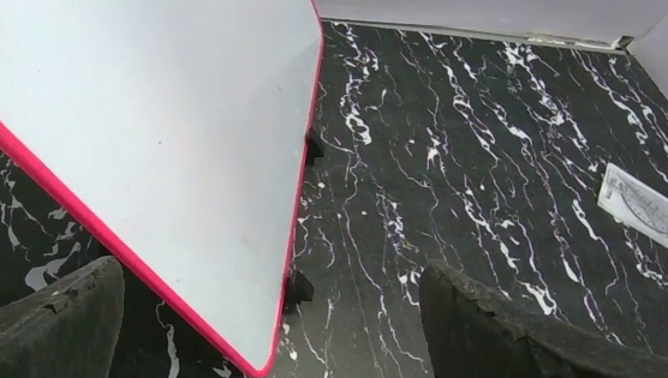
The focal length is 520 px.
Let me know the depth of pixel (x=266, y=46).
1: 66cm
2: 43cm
2: 43cm
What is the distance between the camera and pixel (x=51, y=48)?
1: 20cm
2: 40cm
1: 20cm
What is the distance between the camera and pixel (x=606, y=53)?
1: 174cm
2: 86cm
2: 86cm
